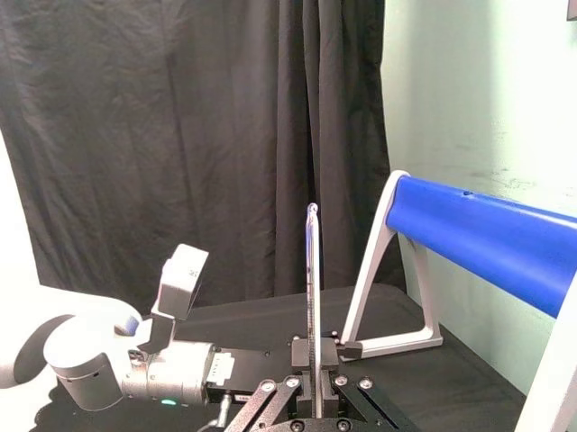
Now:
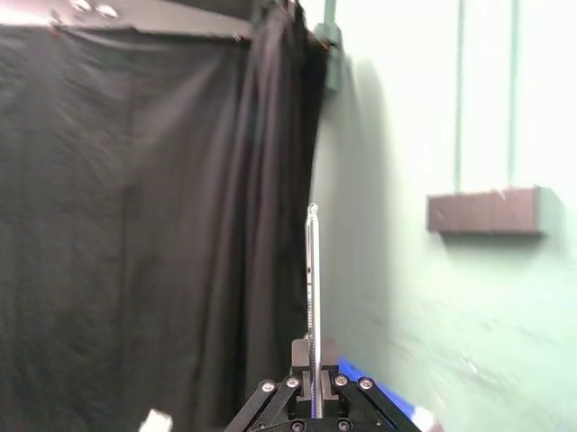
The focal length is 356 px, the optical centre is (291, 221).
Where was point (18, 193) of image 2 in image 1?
[66, 82]
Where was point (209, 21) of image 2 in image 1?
out of view
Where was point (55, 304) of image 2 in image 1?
[128, 191]
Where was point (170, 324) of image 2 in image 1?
[239, 201]
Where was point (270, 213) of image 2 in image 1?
[332, 48]
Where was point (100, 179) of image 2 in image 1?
[139, 51]
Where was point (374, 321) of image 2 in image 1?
[473, 173]
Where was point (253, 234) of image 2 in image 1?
[314, 81]
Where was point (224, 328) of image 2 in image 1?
[294, 197]
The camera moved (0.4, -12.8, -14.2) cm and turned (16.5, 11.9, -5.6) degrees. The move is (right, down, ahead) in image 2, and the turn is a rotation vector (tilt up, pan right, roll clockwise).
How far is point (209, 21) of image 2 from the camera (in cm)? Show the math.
Same point in image 1: out of view, so can't triangulate
Depth ~ 210.9 cm
